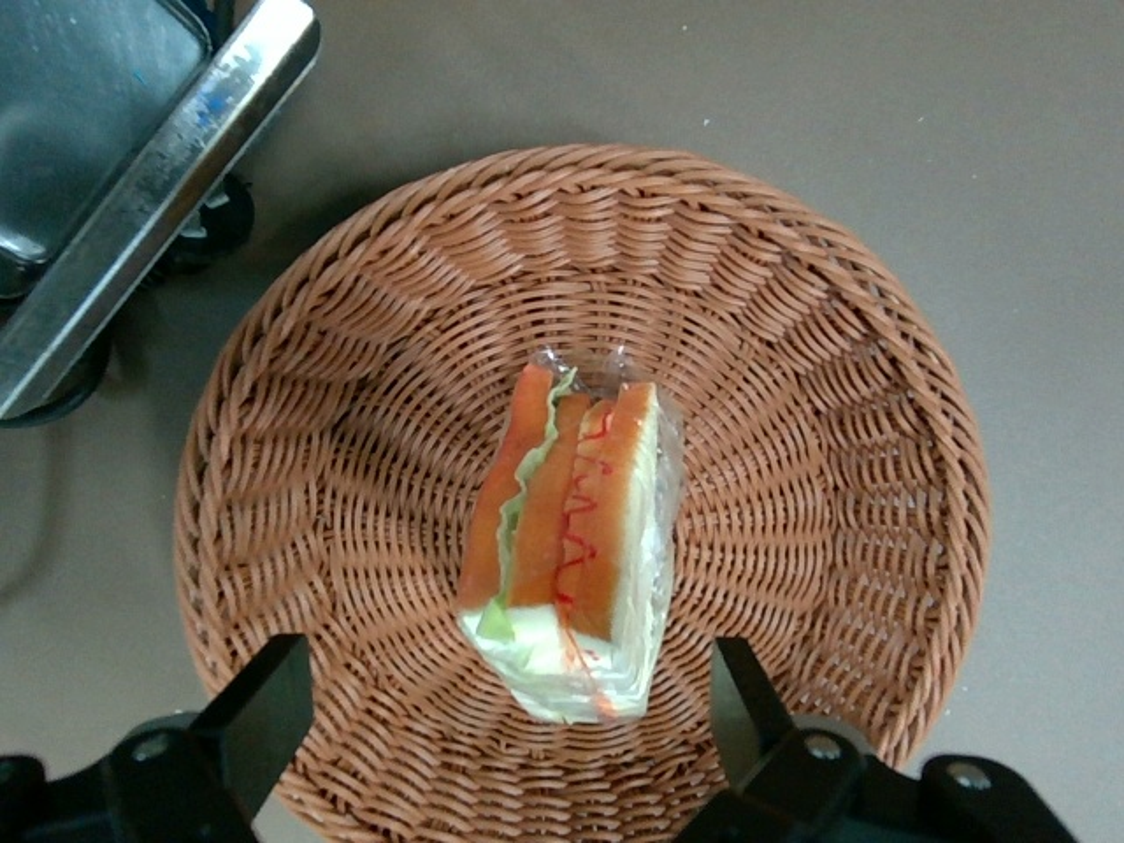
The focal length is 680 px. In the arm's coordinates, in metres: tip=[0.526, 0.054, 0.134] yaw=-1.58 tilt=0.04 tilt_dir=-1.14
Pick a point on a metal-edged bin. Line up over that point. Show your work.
Metal-edged bin: at (125, 195)
Spot straight below the gripper: (516, 640)
Gap right in the picture ≈ -0.111 m
Gap up in the picture ≈ 0.116 m
Picture right, in the arm's axes = (cos(yaw), sin(yaw)) = (cos(-1.58), sin(-1.58)) = (-0.009, -1.000)
Picture up, in the arm's axes = (-sin(yaw), cos(yaw)) = (1.000, -0.009)
Move = gap right × picture right + gap up × picture up = -0.111 × (-0.009, -1.000) + 0.116 × (1.000, -0.009) = (0.117, 0.110) m
New position = tip + move = (0.526, 0.054) + (0.117, 0.110) = (0.643, 0.164) m
Length of the move = √(0.117² + 0.110²) = 0.161 m
Lined up to begin with (within 0.02 m)? 0.161 ≥ 0.02, so no
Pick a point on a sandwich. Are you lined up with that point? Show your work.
Sandwich: at (569, 536)
Spot straight below the gripper: (516, 640)
Gap right in the picture ≈ 0.014 m
Gap up in the picture ≈ 0.021 m
Picture right, in the arm's axes = (cos(yaw), sin(yaw)) = (cos(-1.58), sin(-1.58)) = (-0.009, -1.000)
Picture up, in the arm's axes = (-sin(yaw), cos(yaw)) = (1.000, -0.009)
Move = gap right × picture right + gap up × picture up = 0.014 × (-0.009, -1.000) + 0.021 × (1.000, -0.009) = (0.021, -0.014) m
New position = tip + move = (0.526, 0.054) + (0.021, -0.014) = (0.547, 0.040) m
Length of the move = √(0.021² + (-0.014)²) = 0.025 m
Lined up (within 0.02 m)? 0.025 ≥ 0.02, so no
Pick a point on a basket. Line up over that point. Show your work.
Basket: at (317, 406)
Spot straight below the gripper: (516, 640)
Gap right in the picture ≈ -0.078 m
Gap up in the picture ≈ 0.048 m
Picture right, in the arm's axes = (cos(yaw), sin(yaw)) = (cos(-1.58), sin(-1.58)) = (-0.009, -1.000)
Picture up, in the arm's axes = (-sin(yaw), cos(yaw)) = (1.000, -0.009)
Move = gap right × picture right + gap up × picture up = -0.078 × (-0.009, -1.000) + 0.048 × (1.000, -0.009) = (0.049, 0.078) m
New position = tip + move = (0.526, 0.054) + (0.049, 0.078) = (0.575, 0.132) m
Length of the move = √(0.049² + 0.078²) = 0.092 m
Lined up to begin with (within 0.02 m)? 0.092 ≥ 0.02, so no
